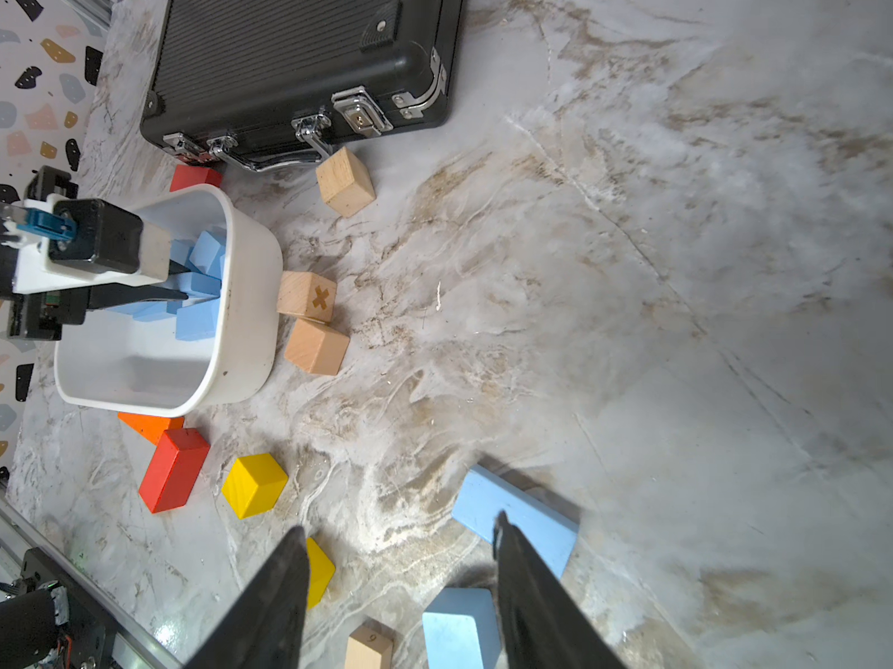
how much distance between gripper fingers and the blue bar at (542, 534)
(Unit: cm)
12.5 cm
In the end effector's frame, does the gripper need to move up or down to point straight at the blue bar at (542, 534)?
down
